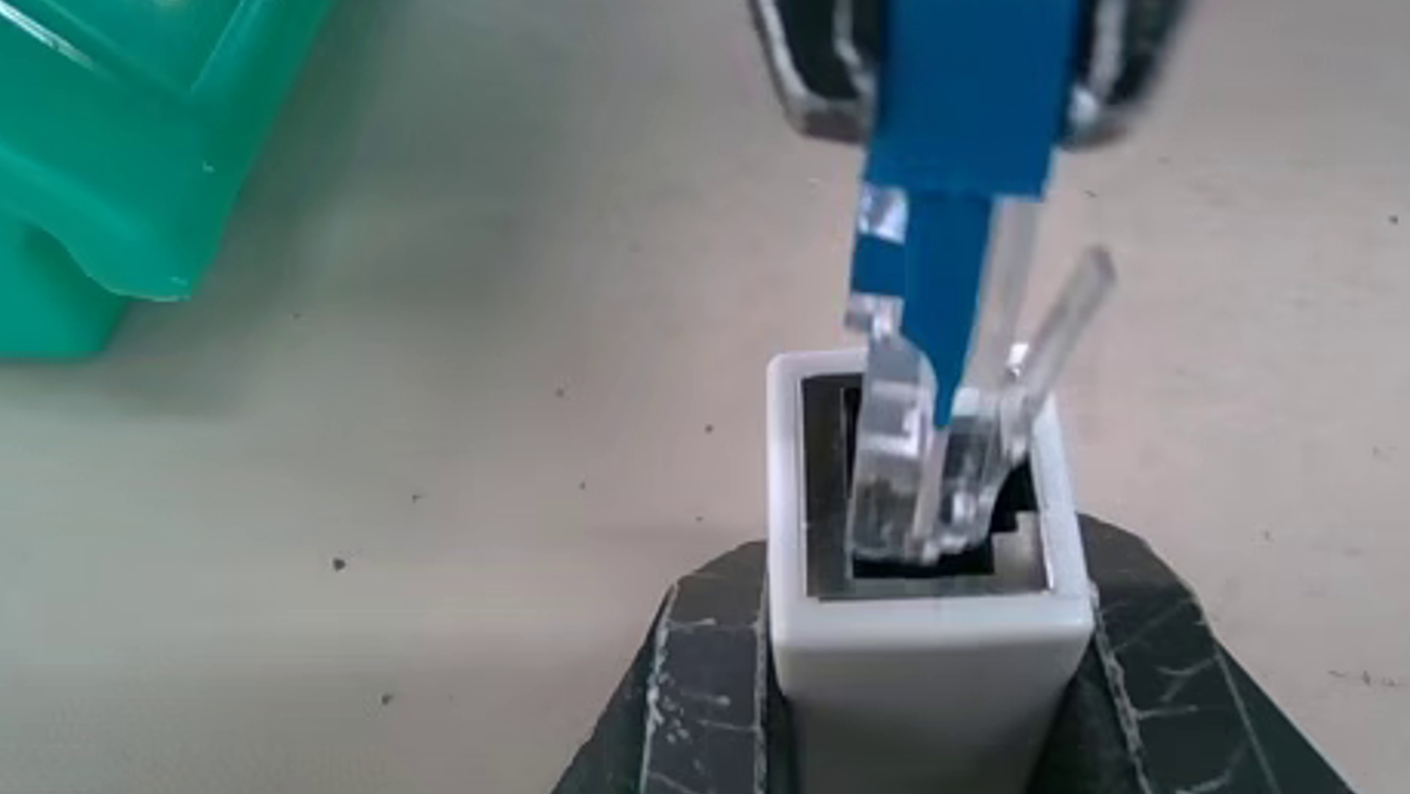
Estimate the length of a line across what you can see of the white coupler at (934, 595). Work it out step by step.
Actual size ≈ 1.9 cm
Opposite edges: (771, 595), (1094, 595)
Size in pixels = 1094 - 771 = 323 px
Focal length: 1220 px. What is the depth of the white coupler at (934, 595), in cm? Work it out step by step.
Distance = focal length * actual size / size in pixels = 1220 * 1.9 / 323 = 7.2 cm
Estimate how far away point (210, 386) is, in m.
0.113
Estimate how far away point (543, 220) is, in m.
0.122
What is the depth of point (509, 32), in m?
0.140
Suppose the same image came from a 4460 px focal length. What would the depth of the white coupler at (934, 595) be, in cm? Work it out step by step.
Distance = focal length * actual size / size in pixels = 4460 * 1.9 / 323 = 26.2 cm
